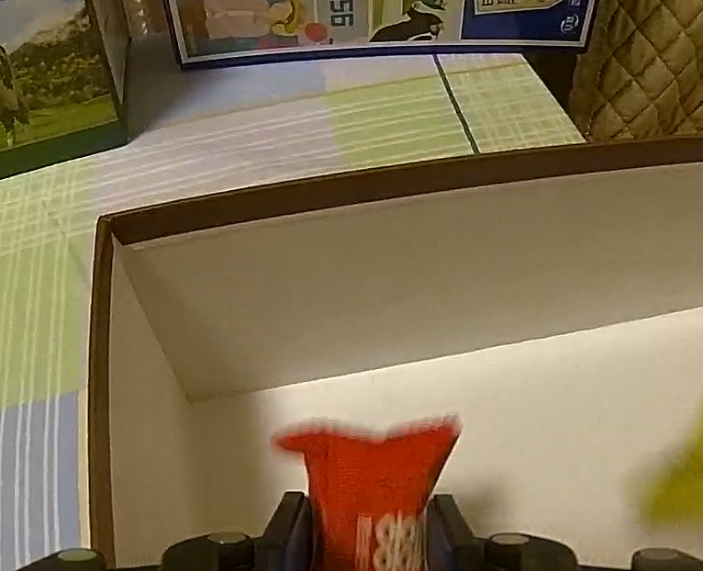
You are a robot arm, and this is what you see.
So how far away from us is pixel [360, 266] in this picture? Round it.
Around 24 cm.
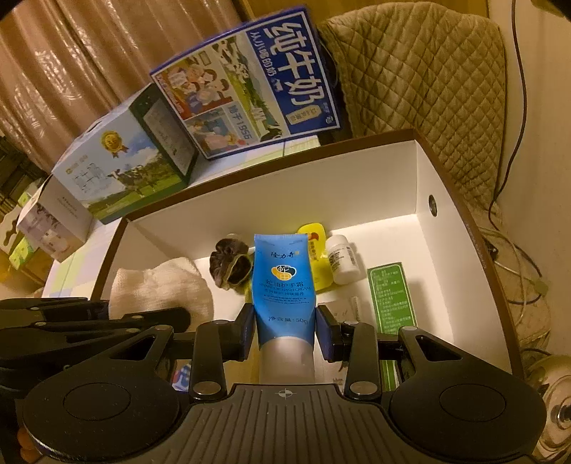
So how far away from us is pixel [286, 132] in this picture? Round it.
Around 44 cm.
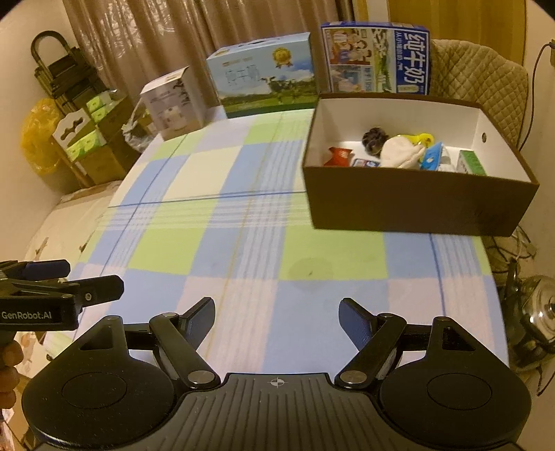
So how far away from us is pixel [336, 402] in this picture? Round it.
Around 5 cm.
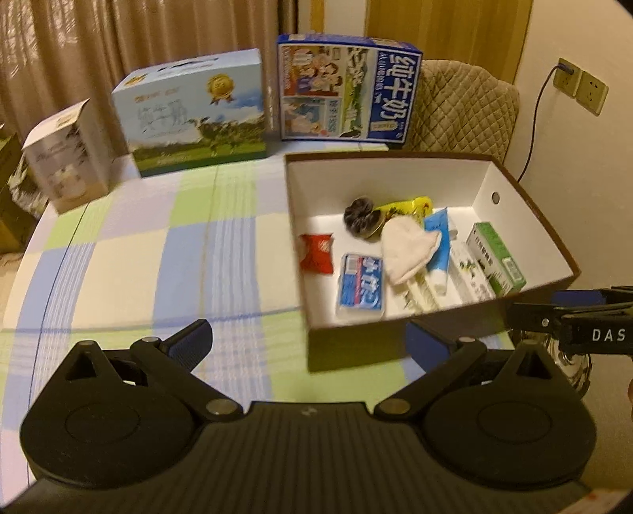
So how far away from us is pixel [82, 104] in this picture? Round it.
Around 39 cm.
